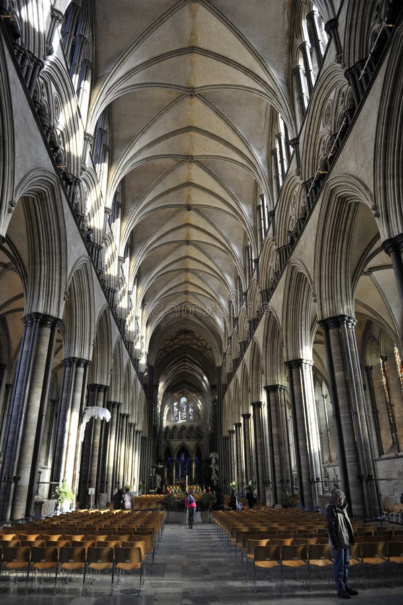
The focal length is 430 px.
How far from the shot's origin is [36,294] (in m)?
11.3

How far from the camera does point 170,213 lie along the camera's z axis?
85.8 ft

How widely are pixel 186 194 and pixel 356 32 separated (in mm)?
15481

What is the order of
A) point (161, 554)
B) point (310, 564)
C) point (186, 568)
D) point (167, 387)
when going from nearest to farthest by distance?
point (310, 564), point (186, 568), point (161, 554), point (167, 387)

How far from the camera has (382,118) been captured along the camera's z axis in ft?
27.0

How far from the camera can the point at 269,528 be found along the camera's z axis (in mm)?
7328

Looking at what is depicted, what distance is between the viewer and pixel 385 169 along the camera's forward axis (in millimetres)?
8367

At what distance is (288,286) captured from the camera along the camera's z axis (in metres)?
15.5

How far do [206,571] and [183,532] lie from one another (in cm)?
803

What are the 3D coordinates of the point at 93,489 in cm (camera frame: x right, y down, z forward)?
(-422, 728, 1661)

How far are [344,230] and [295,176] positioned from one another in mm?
4343

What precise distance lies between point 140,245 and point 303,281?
14013 millimetres

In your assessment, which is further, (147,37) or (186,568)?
(147,37)

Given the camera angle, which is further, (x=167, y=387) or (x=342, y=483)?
(x=167, y=387)

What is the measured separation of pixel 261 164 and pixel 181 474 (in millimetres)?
47481

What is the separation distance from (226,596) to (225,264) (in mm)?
25788

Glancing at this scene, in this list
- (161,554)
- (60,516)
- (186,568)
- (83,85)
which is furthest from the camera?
(83,85)

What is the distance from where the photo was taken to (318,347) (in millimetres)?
23094

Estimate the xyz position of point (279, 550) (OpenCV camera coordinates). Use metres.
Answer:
(0.99, 3.15, 5.40)

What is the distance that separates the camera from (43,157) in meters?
9.89

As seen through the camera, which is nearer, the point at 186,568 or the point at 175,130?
the point at 186,568

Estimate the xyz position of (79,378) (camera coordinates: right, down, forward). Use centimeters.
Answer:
(-417, 259, 1459)

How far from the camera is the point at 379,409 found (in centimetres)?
1875
